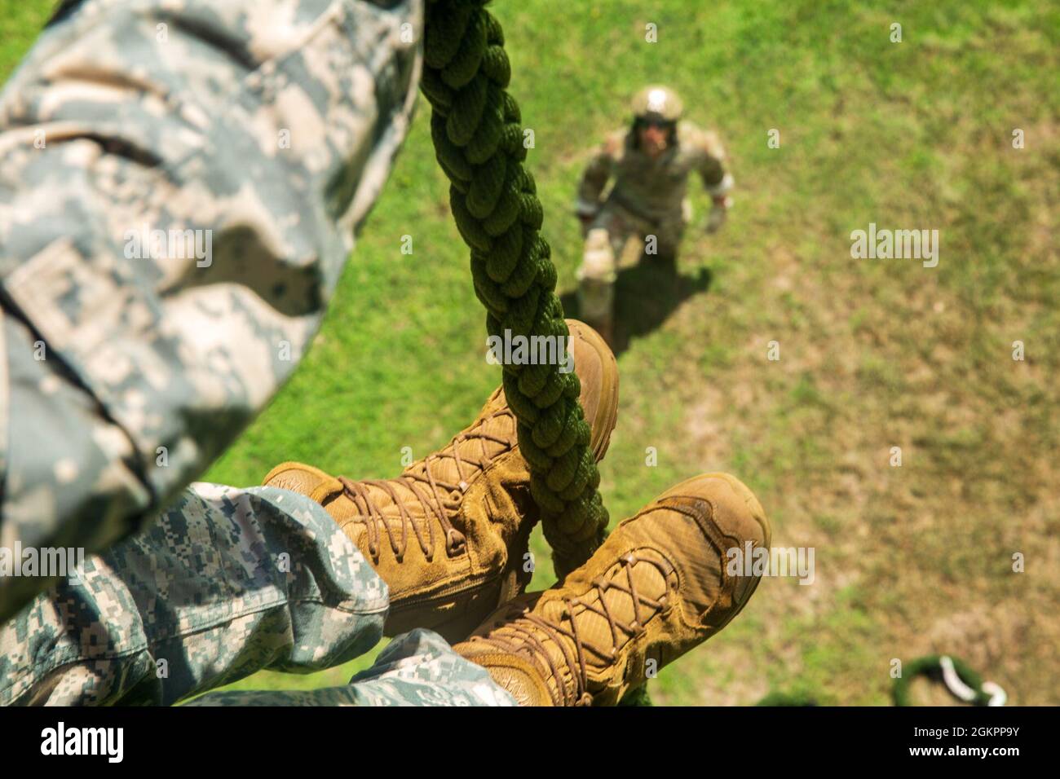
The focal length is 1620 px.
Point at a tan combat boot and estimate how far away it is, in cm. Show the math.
Location: (458, 507)
Opposite edges: (378, 574), (617, 373)
Size in pixels = sqrt((617 - 378)^2 + (574 - 373)^2) = 312 px
Physical size ≈ 26.2 cm
Depth = focal length * physical size / size in pixels = 1620 * 26.2 / 312 = 136.0 cm
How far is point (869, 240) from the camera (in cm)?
193.7
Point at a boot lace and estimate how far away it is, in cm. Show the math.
Location: (573, 635)
Opposite edges: (531, 658), (671, 569)
Size in pixels = sqrt((671 - 531)^2 + (658 - 569)^2) = 166 px
Physical size ≈ 13.6 cm
Depth = focal length * physical size / size in pixels = 1620 * 13.6 / 166 = 132.7 cm
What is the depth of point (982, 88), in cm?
200.6
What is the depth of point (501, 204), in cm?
100.7
